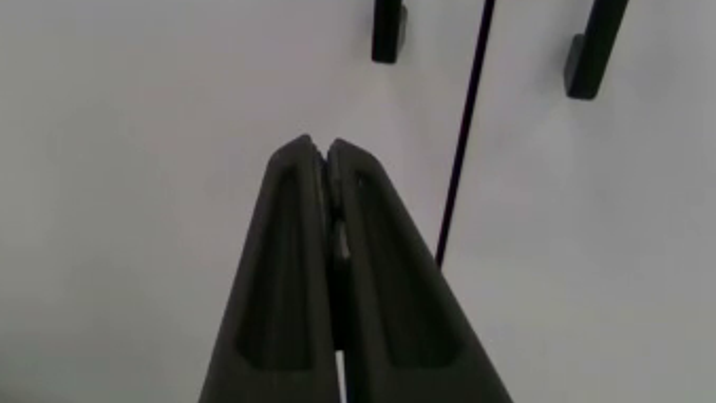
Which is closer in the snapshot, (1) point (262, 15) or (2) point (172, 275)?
(1) point (262, 15)

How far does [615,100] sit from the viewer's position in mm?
318

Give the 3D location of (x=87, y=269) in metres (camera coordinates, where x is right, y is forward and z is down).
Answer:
(-0.188, 0.461, 0.047)

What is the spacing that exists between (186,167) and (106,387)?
0.909 feet

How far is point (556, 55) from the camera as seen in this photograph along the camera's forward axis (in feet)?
1.012

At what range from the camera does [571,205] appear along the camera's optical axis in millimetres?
361

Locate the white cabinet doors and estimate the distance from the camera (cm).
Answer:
(235, 53), 32.7 cm

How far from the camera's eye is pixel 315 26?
0.311 meters

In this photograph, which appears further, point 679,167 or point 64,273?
point 64,273

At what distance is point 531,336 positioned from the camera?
16.92 inches

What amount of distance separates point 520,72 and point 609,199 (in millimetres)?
85

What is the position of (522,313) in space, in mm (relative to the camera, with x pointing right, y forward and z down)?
(94, 418, 65)

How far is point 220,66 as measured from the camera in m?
0.333

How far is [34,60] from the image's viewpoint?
13.63 inches

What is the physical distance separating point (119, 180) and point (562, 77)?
251 mm

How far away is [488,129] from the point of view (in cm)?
33.9

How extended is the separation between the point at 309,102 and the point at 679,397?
294mm

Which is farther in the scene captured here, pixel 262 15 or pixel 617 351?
pixel 617 351
